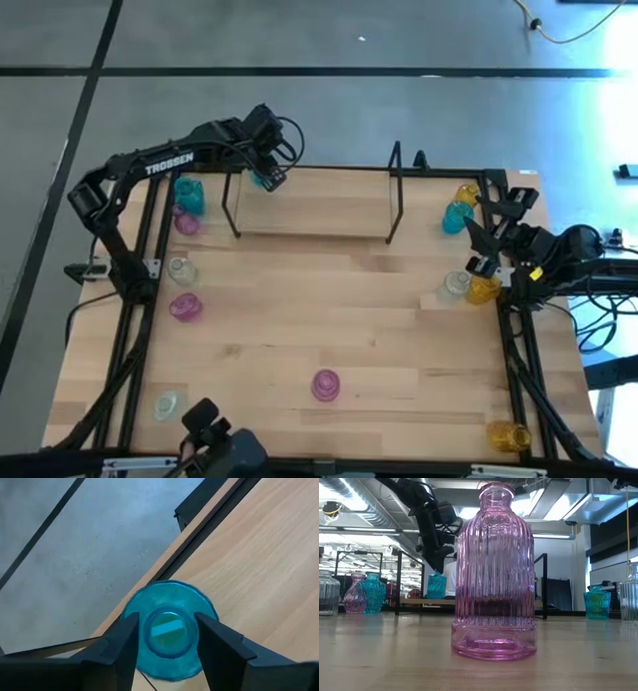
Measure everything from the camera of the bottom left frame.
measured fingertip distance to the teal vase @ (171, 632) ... 0.011 meters
